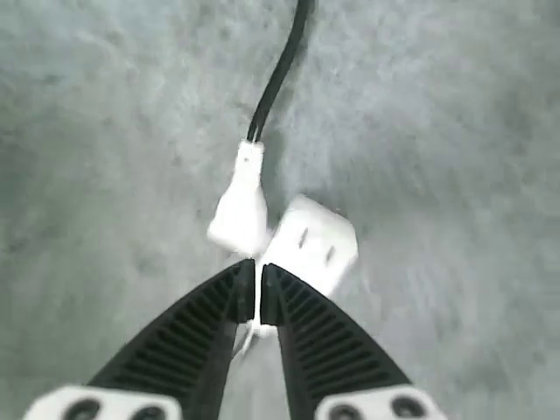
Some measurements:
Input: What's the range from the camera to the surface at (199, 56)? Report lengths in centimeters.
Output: 15.7
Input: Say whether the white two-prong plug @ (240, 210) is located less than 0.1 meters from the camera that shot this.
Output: nope
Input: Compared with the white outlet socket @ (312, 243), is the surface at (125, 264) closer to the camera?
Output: nope
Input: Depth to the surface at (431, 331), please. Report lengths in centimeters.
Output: 19.4
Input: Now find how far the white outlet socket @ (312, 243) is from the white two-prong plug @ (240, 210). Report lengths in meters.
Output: 0.031
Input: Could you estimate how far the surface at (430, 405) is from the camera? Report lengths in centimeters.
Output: 7.5
